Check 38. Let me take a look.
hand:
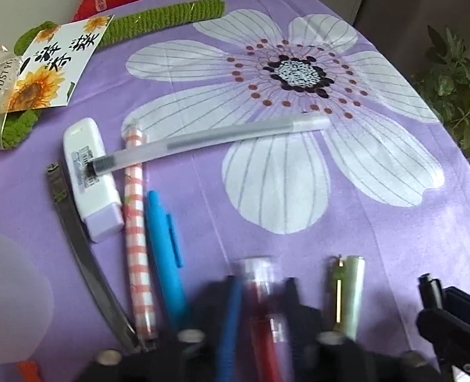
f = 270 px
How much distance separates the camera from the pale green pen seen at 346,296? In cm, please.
Roughly 11.7 centimetres.
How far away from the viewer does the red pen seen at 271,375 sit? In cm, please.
Roughly 10.0 centimetres.
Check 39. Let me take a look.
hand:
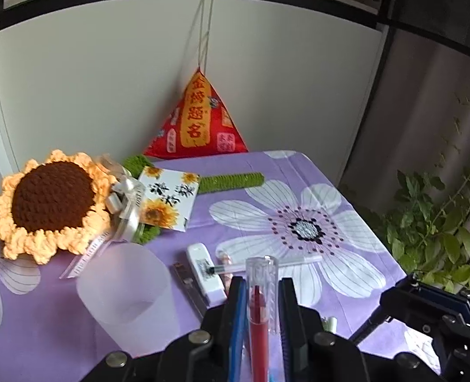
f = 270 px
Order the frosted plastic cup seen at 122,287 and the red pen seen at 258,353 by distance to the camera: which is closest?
The red pen.
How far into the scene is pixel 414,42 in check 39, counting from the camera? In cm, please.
Roughly 60.7 centimetres.
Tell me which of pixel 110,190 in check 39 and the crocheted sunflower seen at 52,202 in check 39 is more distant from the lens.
Pixel 110,190 in check 39.
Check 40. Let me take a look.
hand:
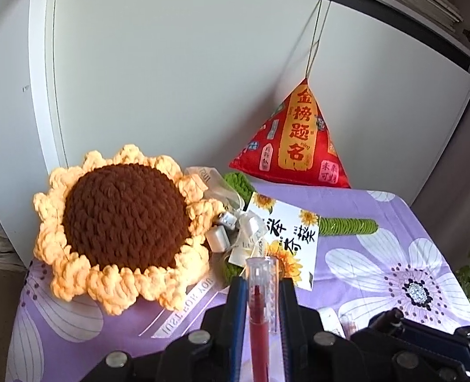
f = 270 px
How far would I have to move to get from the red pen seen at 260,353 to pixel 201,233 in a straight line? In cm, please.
Roughly 16.3 centimetres.
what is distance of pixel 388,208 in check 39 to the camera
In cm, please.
Roughly 82.2 centimetres.
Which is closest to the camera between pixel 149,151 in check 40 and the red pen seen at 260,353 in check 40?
The red pen seen at 260,353 in check 40.
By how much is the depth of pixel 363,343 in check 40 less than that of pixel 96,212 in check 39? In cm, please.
23.7 centimetres.
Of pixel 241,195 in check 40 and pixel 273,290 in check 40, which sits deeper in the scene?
Pixel 241,195 in check 40.
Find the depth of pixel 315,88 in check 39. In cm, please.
Roughly 71.5 centimetres.
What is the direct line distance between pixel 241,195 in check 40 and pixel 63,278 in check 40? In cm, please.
Roughly 23.0 centimetres.
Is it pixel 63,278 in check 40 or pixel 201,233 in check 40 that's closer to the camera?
Pixel 63,278 in check 40.
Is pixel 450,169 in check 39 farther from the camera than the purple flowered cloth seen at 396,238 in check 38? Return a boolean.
True
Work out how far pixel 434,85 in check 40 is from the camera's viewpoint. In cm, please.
Roughly 53.3 centimetres.
